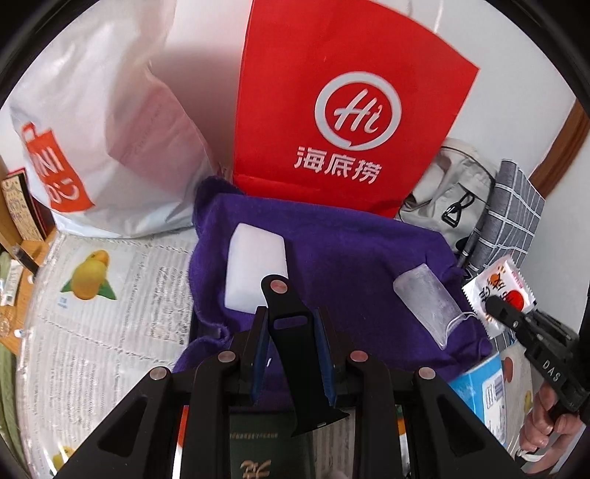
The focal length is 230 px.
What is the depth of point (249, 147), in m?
0.213
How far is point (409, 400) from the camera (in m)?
0.061
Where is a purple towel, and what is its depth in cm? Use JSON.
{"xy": [350, 251], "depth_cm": 28.0}
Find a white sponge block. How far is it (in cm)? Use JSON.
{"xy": [254, 269], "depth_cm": 19.1}
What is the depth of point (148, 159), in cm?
14.7
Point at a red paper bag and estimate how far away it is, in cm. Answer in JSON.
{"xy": [332, 103], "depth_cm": 17.0}
